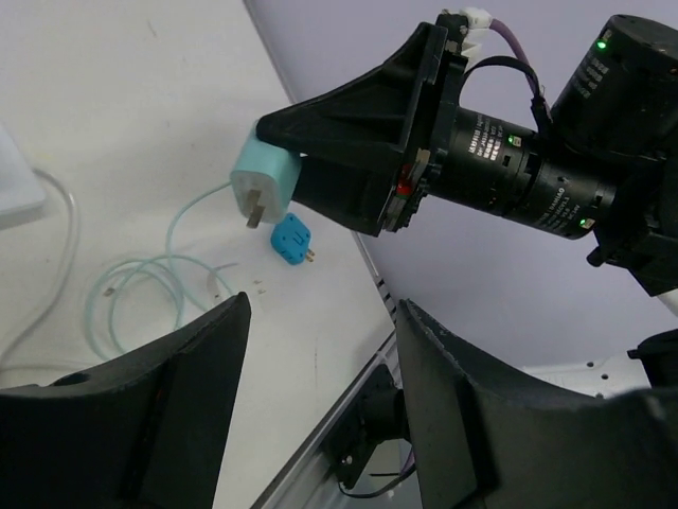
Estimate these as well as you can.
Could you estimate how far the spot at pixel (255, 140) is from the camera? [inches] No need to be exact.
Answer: Roughly 9 inches from the viewpoint.
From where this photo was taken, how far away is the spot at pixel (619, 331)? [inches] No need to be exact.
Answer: Depth: 26 inches.
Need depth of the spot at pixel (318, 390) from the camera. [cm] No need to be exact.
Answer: It's about 53 centimeters away.
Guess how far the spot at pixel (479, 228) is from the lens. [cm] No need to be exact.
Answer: Roughly 71 centimeters.
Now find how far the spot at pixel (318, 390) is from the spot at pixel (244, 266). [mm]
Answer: It's about 185 millimeters.
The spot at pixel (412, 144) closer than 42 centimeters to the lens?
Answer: yep
